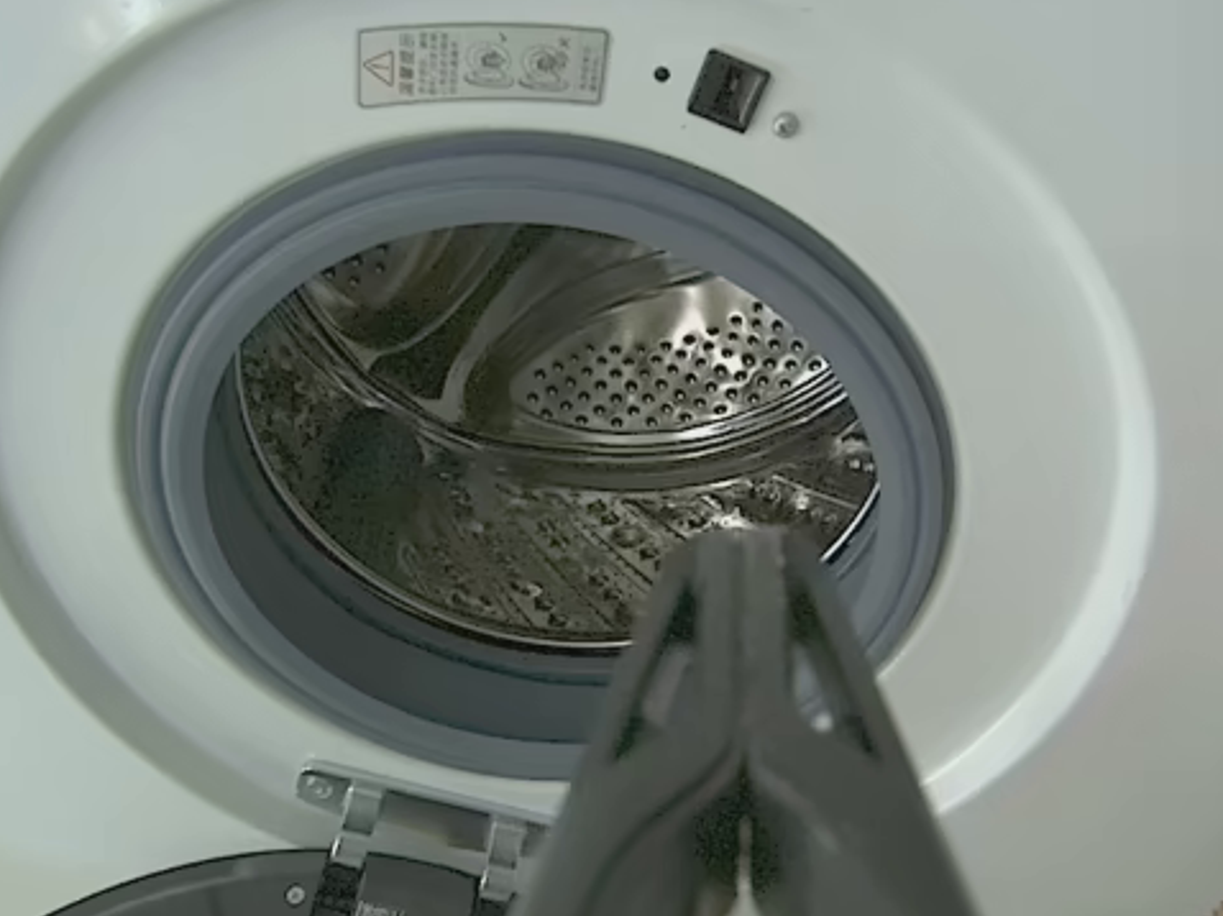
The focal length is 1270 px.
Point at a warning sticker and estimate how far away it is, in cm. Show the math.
Position in the image: (420, 60)
Endpoints: (356, 65), (604, 62)
Span in the image = √((604 − 356)² + (65 − 62)²) = 248 px
Real span ≈ 8.1 cm
Depth = focal length × real span / span in the image = 1270 × 8.1 / 248 = 41.5 cm
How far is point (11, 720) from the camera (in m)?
0.593
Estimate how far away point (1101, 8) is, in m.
0.383
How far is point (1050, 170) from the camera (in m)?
0.417
